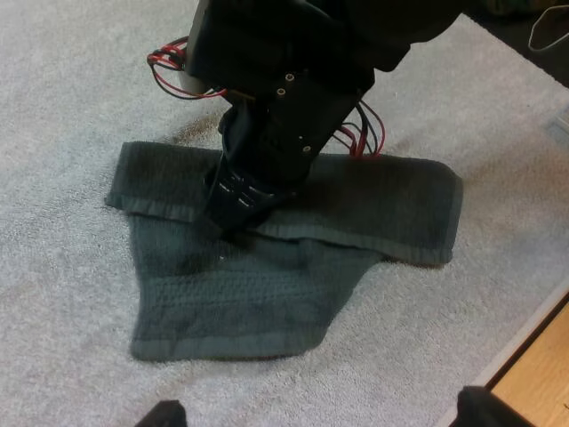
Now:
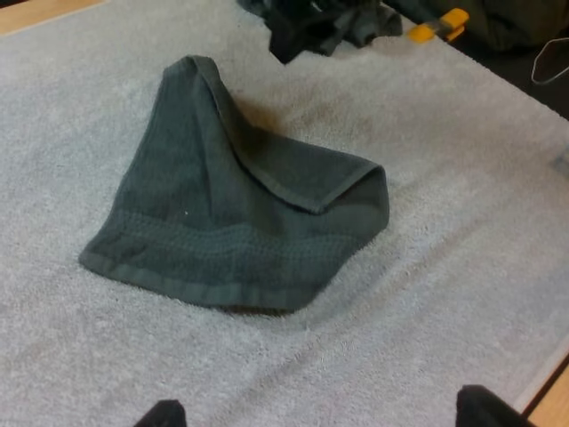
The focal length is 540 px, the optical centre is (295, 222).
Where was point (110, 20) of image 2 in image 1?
out of view
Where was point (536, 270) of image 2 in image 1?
[522, 232]
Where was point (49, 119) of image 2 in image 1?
[32, 59]
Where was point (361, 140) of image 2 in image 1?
hidden
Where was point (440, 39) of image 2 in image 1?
out of view
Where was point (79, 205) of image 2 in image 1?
[62, 149]
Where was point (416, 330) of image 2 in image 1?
[400, 286]
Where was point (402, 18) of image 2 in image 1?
out of view
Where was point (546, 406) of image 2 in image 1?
[524, 363]
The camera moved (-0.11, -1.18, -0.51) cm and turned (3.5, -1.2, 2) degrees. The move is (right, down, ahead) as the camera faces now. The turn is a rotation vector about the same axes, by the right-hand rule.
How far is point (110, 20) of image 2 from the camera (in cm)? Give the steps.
Same point in image 1: out of view, so can't triangulate
Depth by eye ≈ 63.1 cm
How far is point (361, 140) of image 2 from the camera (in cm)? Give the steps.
Same point in image 1: hidden, so can't triangulate
Depth by eye ≈ 56.4 cm
